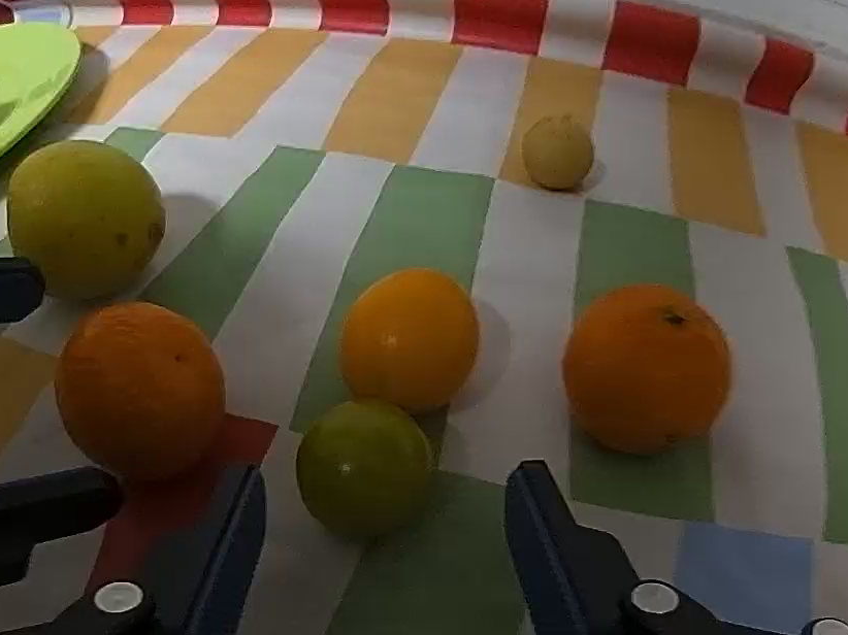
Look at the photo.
Query: With focus locked on the small green fruit near (363, 468), does the small pale fruit near (557, 151) sit behind the focus or in front of the focus?
Options: in front of the focus | behind the focus
Result: behind the focus
Query: After the wrist spins the camera half a turn around its viewing axis, where would the small pale fruit near (557, 151) be relative to the small green fruit near (363, 468): left or right?
Options: right | left
Result: left
Query: If the photo were flipped upside down, which of the small green fruit near (363, 468) or the small pale fruit near (557, 151) would end up nearer the bottom edge?
Options: the small green fruit | the small pale fruit
Result: the small pale fruit
Query: If the small pale fruit near (557, 151) slid into the small green fruit near (363, 468), which way would the small green fruit near (363, 468) get knocked from the camera's view, right or left?
Options: left | right
Result: left
Query: To focus on the small green fruit near (363, 468) instead of the small pale fruit near (557, 151), should a photographer set the lens farther or nearer?
Options: farther | nearer
Result: nearer
Query: If the photo is cropped starting at the upper edge, would the small pale fruit near (557, 151) be removed before the small green fruit near (363, 468)?
Options: yes | no
Result: yes
